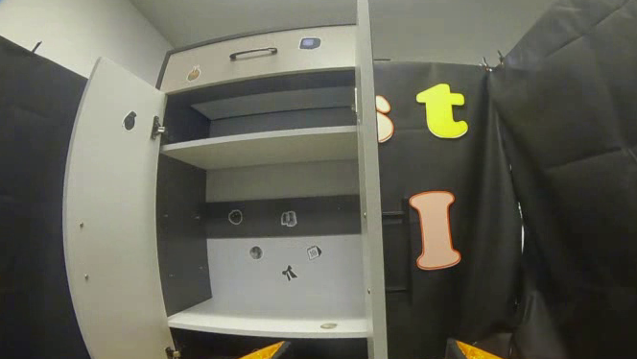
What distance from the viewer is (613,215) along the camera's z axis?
43.9 centimetres

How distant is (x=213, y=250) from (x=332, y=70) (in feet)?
2.107

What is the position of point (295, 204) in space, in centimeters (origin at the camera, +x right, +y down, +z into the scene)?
(-6.5, 8.1, 88.1)

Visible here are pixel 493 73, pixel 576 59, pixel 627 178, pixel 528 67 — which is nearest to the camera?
pixel 627 178

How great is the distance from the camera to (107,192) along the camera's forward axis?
50.7 centimetres

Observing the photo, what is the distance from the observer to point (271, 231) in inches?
34.14

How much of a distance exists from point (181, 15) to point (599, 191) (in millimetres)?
2526

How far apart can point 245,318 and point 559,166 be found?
2.976 feet

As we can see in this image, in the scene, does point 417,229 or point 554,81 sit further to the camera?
point 417,229

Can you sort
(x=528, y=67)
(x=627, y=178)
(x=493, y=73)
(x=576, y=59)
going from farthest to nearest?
(x=493, y=73), (x=528, y=67), (x=576, y=59), (x=627, y=178)

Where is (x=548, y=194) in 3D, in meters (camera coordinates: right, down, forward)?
(0.654, 0.028, 0.710)

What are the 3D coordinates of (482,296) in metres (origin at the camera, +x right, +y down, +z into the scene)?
(0.544, 0.438, 0.862)

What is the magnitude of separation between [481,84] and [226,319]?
1.300 metres

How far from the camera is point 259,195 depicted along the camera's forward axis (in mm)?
890

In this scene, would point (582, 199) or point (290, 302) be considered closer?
point (582, 199)

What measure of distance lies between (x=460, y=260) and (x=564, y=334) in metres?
0.465

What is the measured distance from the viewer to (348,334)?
1.660 feet

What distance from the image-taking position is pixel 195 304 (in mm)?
725

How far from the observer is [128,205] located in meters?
0.553

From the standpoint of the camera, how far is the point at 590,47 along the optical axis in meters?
0.464

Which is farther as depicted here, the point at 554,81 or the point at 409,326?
the point at 409,326

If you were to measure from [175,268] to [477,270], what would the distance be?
0.929 metres

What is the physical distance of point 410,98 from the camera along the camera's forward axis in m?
1.168
